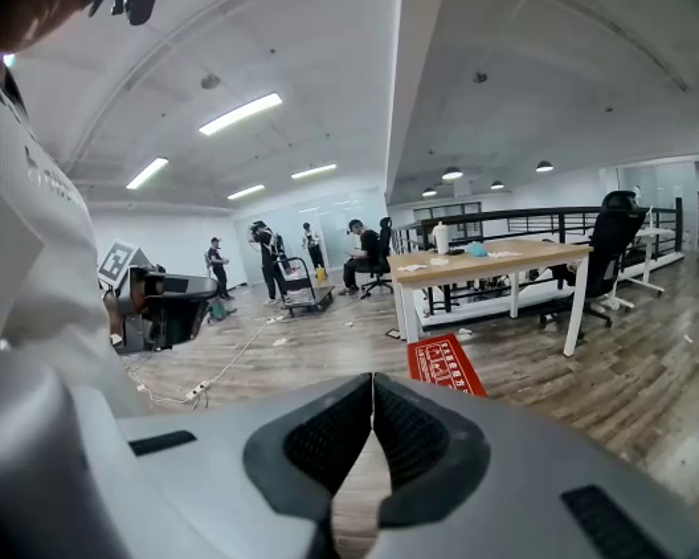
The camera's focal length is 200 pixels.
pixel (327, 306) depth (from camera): 3.045 m
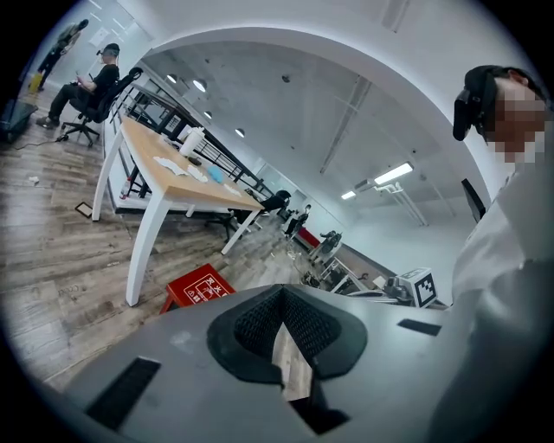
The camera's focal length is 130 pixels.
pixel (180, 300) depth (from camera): 0.288 m
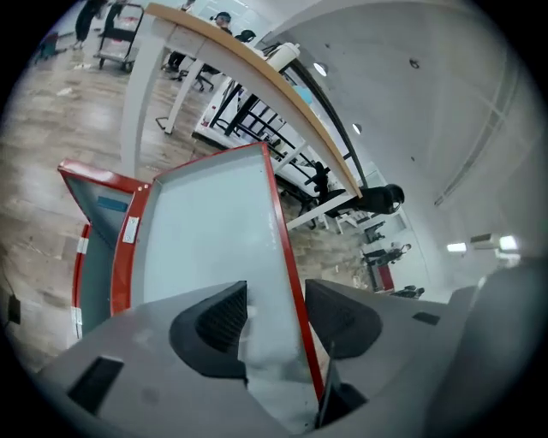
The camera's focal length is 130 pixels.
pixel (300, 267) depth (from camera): 1.207 m
